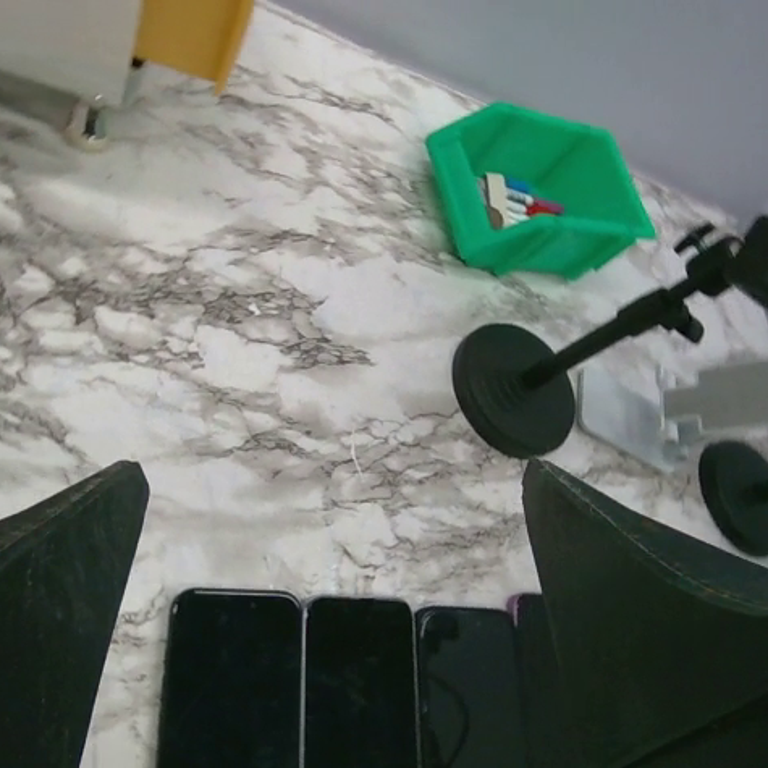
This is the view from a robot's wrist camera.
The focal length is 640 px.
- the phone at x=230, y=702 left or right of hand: Left
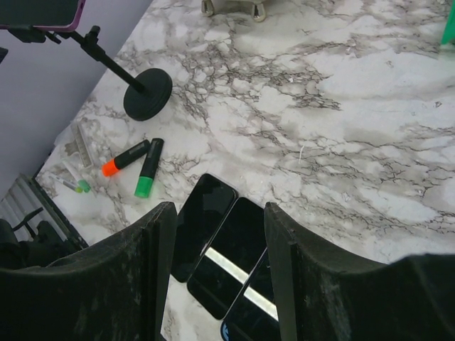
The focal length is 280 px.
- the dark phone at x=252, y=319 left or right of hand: Right
